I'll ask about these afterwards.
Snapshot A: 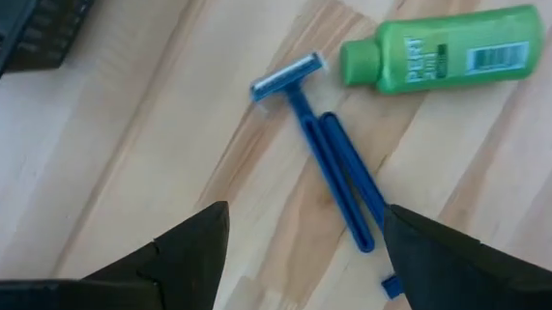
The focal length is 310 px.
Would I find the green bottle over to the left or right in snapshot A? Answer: Right
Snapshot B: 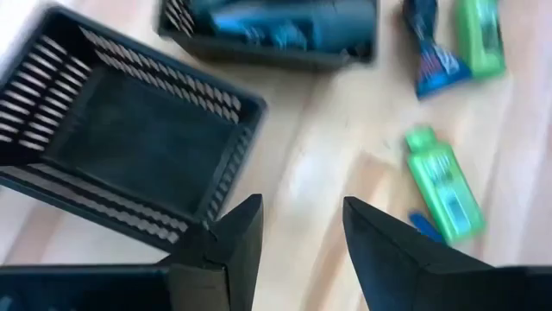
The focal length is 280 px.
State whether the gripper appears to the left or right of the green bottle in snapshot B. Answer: Left
